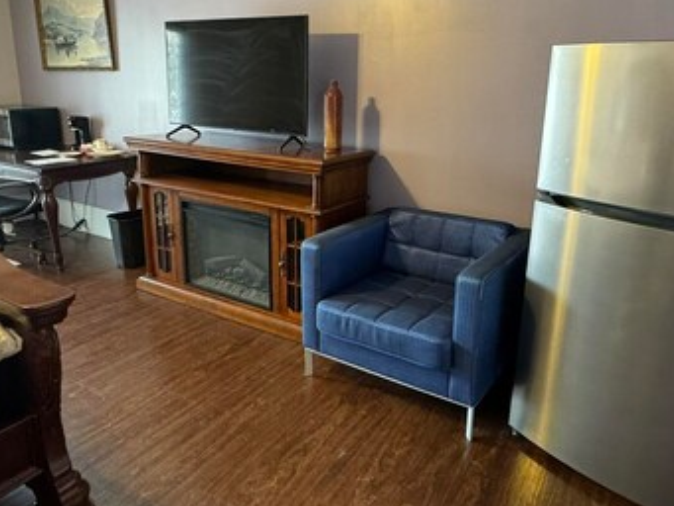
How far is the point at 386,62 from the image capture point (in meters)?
2.67

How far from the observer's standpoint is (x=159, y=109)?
149 inches

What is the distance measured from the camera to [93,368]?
259cm

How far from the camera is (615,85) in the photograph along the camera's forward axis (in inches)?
58.3

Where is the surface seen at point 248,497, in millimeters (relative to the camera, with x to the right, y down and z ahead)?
(-293, 809, 1831)

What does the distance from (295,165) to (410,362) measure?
1.11 m

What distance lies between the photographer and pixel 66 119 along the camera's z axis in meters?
4.37

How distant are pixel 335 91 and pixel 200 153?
856 millimetres

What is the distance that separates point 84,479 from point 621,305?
188 centimetres

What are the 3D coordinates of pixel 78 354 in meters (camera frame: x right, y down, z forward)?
(-1.30, 0.50, 2.72)

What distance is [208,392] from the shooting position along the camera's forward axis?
2.40 metres

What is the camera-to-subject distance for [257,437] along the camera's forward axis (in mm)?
2114

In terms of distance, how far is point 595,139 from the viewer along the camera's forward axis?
1.57 m

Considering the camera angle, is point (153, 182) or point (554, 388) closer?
point (554, 388)

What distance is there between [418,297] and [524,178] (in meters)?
0.79

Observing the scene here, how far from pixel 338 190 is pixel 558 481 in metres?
1.62

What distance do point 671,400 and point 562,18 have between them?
63.4 inches

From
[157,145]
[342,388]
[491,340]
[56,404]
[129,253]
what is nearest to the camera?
[56,404]

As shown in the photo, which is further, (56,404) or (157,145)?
(157,145)

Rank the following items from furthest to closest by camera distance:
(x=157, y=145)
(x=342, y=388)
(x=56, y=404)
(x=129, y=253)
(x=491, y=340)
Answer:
(x=129, y=253) > (x=157, y=145) > (x=342, y=388) > (x=491, y=340) > (x=56, y=404)

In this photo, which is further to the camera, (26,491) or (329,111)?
(329,111)

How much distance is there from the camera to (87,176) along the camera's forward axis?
12.2 feet

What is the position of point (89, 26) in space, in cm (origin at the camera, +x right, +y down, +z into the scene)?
(-191, -178, 391)
